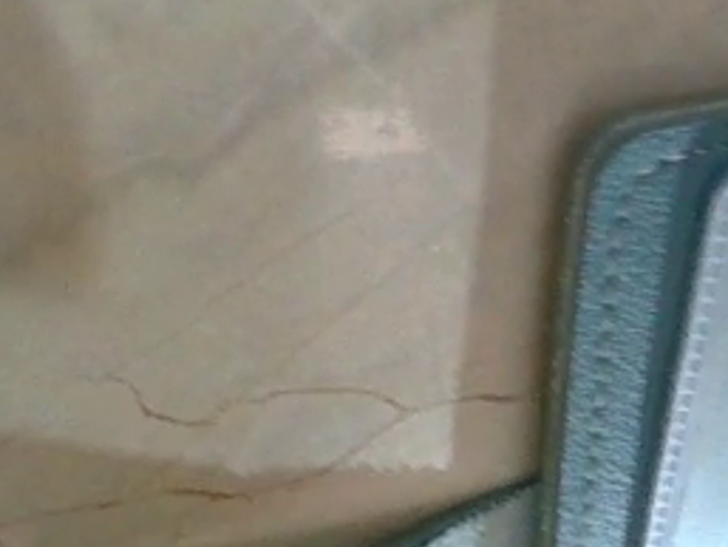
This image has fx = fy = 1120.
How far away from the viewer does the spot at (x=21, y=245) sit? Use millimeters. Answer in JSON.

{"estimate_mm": 80}

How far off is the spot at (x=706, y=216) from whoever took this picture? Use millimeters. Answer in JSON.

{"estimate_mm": 94}

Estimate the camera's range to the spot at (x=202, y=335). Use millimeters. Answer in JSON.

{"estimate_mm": 91}

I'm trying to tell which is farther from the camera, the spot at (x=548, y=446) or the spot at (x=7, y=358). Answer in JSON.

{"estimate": "spot at (x=548, y=446)"}

